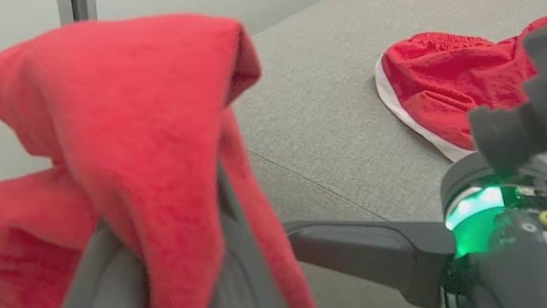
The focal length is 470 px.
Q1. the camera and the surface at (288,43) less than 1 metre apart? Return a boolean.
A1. True

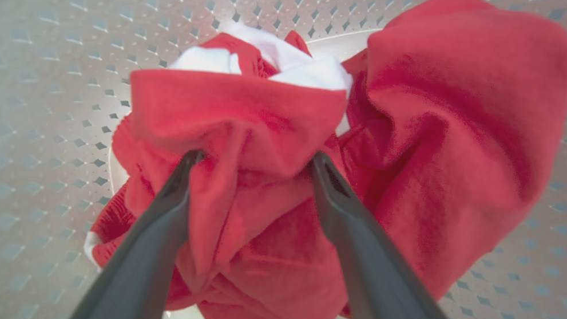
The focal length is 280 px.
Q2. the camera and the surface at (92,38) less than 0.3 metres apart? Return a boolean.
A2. True

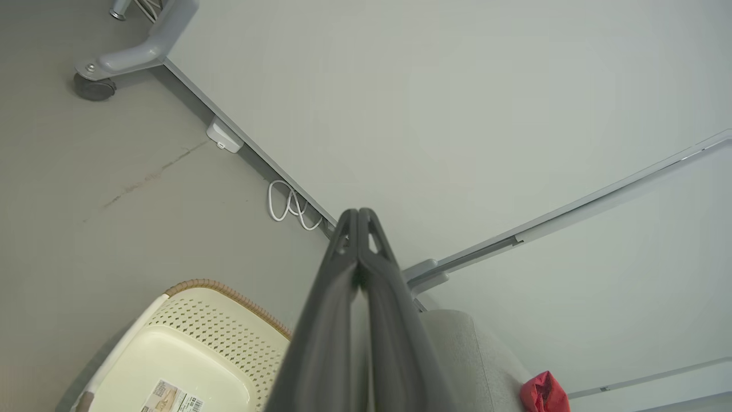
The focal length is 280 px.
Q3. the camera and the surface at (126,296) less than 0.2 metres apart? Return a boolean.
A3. False

